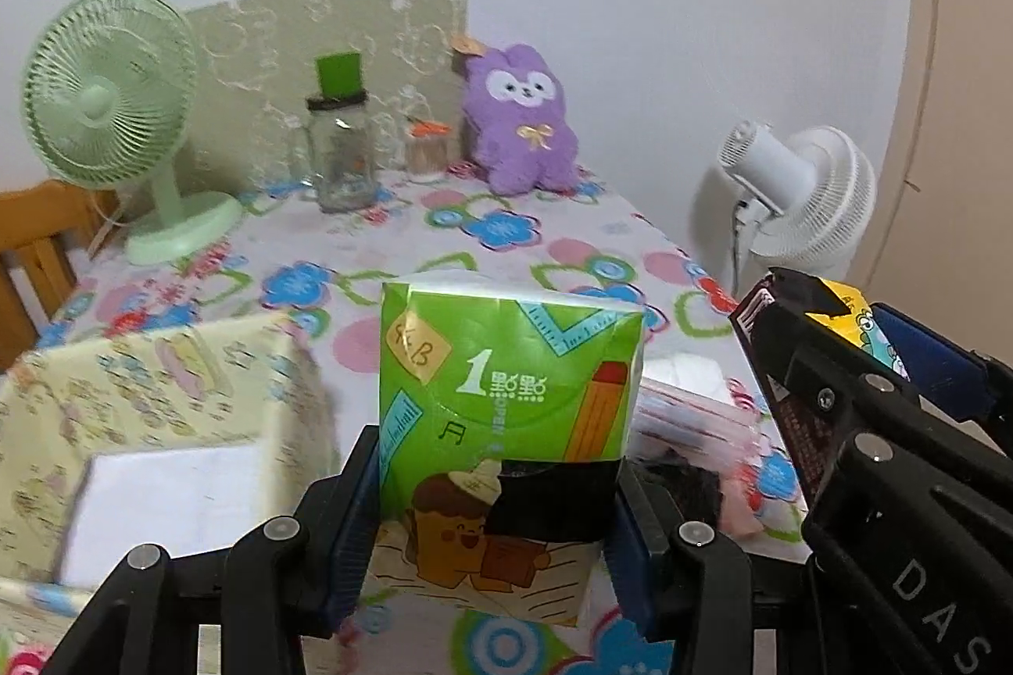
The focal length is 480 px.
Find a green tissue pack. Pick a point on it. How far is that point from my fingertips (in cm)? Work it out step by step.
Where the fingertips would meet: at (482, 439), depth ≈ 13.1 cm
Green tissue pack: at (507, 394), depth ≈ 8.9 cm
Ahead = object depth − fingertip depth = 8.9 − 13.1 = -4.2 cm
Right of the fingertips ≈ 0.5 cm
Down from the fingertips ≈ -2.0 cm
Distance = √(ahead² + right² + down²) = √((-4.2)² + 0.5² + (-2.0)²) = 4.7 cm
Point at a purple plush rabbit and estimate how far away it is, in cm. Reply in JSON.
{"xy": [516, 105], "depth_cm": 56.5}
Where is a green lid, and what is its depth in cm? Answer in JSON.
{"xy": [338, 69], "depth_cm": 46.8}
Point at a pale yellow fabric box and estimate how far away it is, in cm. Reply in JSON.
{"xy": [216, 383], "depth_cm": 23.4}
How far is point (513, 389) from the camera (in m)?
0.089
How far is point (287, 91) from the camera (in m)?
0.579
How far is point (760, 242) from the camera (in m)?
0.722
